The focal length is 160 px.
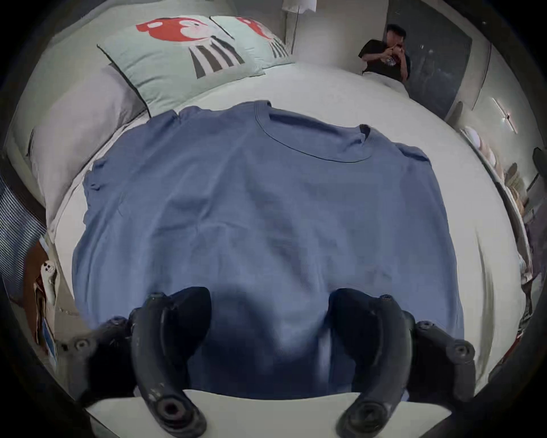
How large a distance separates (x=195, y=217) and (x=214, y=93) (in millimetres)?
335

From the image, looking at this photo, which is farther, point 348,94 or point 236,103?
point 348,94

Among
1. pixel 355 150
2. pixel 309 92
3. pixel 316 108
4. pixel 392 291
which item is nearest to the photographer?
pixel 392 291

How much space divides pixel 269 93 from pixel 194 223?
310 millimetres

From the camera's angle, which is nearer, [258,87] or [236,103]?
[236,103]

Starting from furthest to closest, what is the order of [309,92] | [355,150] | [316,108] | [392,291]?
[309,92] > [316,108] > [355,150] > [392,291]

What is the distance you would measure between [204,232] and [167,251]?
43 mm

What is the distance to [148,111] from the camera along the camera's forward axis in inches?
8.48

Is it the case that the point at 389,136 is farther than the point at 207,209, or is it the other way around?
the point at 389,136

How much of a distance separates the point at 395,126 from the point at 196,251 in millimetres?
431

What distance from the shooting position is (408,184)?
192 millimetres

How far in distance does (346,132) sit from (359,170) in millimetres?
73

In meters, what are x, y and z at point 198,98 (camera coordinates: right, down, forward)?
(-0.168, -0.270, 0.273)

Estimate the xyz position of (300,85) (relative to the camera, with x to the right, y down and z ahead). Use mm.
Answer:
(74, -365, 341)

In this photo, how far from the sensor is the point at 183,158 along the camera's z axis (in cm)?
18.4

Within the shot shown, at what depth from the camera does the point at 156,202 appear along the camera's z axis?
155 mm

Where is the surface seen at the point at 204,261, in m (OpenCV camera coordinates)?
(-0.063, 0.039, 0.135)

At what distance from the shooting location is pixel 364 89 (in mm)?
432

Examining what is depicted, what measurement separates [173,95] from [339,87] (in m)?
0.47

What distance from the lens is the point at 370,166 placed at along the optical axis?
0.653 feet

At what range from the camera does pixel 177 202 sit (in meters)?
0.15

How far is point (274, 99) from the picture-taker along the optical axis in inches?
10.30

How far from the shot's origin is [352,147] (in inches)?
8.32
